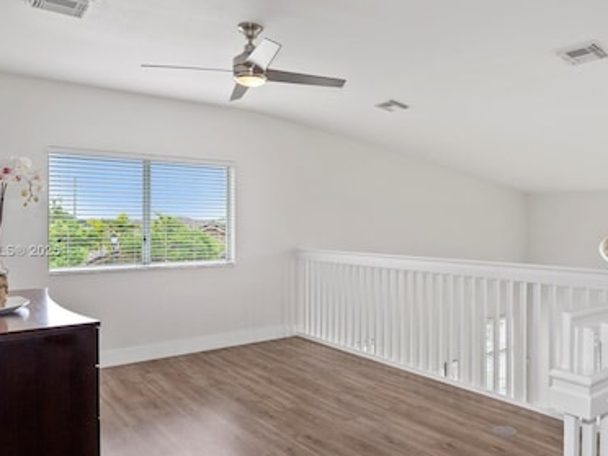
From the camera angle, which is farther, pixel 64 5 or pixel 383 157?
pixel 383 157

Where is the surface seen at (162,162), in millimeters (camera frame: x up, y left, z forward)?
(643, 1379, 5422)

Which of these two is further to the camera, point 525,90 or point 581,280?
point 525,90

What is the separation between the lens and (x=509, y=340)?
137 inches

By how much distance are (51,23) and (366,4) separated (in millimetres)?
2065

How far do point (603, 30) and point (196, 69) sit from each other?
116 inches

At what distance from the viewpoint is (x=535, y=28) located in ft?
10.6

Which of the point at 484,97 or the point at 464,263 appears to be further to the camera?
the point at 484,97

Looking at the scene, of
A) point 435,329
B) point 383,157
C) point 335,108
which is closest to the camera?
point 435,329

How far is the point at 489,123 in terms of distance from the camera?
17.5ft

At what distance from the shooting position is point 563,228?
7.77 metres

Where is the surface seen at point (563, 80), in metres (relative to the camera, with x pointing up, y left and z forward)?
(1.20, -2.11, 4.00)

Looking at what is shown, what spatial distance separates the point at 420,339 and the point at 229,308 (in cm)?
226

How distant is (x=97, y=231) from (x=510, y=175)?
5.56 meters

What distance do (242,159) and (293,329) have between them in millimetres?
2018

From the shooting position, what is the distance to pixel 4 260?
15.2 ft

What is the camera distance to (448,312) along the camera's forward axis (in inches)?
159

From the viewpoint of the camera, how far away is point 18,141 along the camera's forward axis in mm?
4746

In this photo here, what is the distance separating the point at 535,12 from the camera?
3.00 meters

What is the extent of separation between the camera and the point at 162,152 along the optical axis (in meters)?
5.39

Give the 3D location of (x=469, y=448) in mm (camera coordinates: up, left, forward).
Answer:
(-1286, -966, 2832)

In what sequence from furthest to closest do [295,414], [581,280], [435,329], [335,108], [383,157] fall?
[383,157], [335,108], [435,329], [295,414], [581,280]

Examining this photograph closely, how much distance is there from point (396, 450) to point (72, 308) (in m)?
3.40
